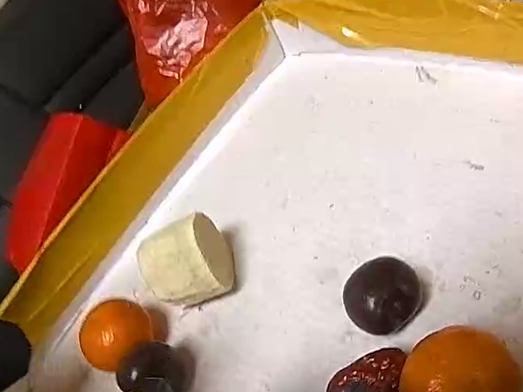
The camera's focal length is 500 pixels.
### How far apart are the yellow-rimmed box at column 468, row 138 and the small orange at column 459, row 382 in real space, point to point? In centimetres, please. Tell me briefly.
That's roughly 12.7 centimetres.

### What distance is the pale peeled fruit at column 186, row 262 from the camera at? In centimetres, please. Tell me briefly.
Its depth is about 20.5 centimetres.

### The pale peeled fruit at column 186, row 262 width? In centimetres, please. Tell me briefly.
I'd estimate 4.1 centimetres.

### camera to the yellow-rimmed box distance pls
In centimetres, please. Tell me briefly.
Depth: 20.5 centimetres.

